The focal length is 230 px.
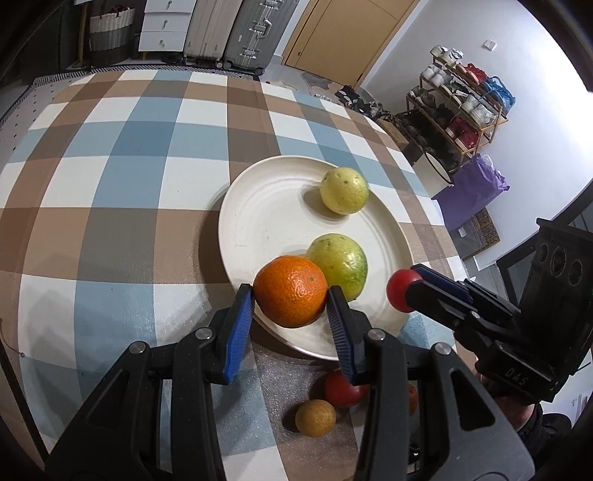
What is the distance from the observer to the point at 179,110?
9.35 inches

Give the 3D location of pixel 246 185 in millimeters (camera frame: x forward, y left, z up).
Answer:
(189, 38, 39)

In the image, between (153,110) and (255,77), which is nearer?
(153,110)

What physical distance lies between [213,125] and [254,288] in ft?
0.724

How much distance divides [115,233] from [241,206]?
0.354 ft

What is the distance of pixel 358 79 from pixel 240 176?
2610 mm

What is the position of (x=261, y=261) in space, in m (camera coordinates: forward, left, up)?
(0.177, 0.023, -0.023)

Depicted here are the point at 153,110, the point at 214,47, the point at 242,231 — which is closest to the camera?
the point at 242,231

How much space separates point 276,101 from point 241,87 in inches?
2.59

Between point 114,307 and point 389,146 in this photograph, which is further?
point 389,146

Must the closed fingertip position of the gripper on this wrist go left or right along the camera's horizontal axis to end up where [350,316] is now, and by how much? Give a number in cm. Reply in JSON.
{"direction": "right", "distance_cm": 2.7}

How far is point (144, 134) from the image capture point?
0.196m

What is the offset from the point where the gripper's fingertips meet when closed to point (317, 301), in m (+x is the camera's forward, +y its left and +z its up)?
(-0.021, -0.014, 0.000)

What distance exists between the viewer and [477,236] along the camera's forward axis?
1096 millimetres

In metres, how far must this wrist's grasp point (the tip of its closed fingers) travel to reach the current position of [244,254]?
0.056

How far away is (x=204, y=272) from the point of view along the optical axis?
157 mm

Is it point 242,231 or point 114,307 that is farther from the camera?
point 242,231

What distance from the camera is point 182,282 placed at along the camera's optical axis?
146 mm

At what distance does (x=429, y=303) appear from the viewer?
114 millimetres

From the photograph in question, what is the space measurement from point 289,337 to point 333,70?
254.5 cm

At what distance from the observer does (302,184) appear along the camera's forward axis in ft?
0.778

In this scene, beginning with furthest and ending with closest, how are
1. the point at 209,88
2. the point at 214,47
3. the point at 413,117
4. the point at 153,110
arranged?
the point at 413,117 > the point at 214,47 > the point at 209,88 > the point at 153,110

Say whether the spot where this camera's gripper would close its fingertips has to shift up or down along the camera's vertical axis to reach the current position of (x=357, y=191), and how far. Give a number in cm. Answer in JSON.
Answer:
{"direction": "up", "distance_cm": 7.2}

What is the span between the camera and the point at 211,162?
0.214 m

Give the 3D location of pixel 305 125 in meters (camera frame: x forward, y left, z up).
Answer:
(0.330, -0.023, 0.167)

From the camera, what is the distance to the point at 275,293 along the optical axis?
104mm

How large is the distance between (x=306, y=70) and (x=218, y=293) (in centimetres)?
242.9
